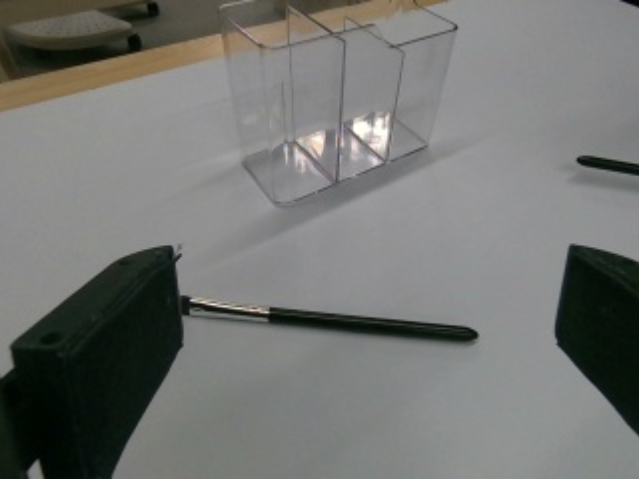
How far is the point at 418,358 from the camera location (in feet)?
0.670

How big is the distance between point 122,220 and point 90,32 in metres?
1.678

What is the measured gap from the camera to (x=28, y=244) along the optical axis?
0.249 m

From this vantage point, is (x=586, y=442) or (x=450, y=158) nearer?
(x=586, y=442)

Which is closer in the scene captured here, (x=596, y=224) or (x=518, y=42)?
(x=596, y=224)

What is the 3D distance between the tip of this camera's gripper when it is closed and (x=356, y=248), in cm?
13.7

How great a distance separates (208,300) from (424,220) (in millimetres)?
136

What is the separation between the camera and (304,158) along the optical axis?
0.252 meters

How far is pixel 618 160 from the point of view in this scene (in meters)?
0.309

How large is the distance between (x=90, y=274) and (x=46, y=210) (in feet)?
0.219

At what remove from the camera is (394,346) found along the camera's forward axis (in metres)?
0.208

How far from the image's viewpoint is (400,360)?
0.204 m

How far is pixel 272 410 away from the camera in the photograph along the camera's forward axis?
187mm

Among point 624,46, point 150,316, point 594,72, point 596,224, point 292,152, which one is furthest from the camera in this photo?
point 624,46

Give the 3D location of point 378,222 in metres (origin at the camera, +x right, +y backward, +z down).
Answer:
(0.036, -0.264, -0.010)

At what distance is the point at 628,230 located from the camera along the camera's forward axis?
0.859 ft

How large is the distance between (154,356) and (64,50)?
6.755 feet

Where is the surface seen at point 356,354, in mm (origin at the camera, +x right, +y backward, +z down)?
(18, -205, 54)

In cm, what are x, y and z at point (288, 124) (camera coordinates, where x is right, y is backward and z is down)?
(-1.6, -23.0, -6.1)

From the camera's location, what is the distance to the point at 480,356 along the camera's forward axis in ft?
0.673

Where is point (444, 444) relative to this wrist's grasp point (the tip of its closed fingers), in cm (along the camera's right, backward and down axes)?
(4.1, -6.5, 7.8)

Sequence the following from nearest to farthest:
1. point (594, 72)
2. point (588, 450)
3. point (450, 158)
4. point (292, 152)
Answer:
point (588, 450)
point (292, 152)
point (450, 158)
point (594, 72)

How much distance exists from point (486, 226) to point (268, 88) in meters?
0.152

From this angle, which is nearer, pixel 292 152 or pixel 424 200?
pixel 292 152

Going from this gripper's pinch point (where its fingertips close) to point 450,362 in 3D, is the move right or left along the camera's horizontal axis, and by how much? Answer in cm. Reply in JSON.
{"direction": "right", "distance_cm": 5.1}

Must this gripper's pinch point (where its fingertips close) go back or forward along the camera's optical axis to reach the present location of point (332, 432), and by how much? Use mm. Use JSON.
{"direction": "forward", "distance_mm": 68}

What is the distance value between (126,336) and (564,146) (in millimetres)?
338
